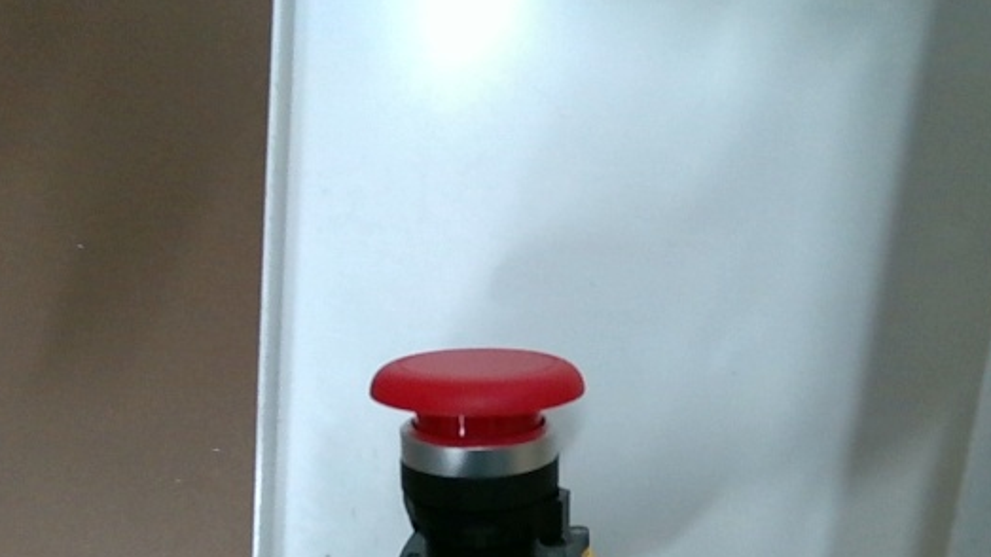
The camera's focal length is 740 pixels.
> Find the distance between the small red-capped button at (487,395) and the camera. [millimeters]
127 mm
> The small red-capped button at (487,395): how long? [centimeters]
3.7 cm
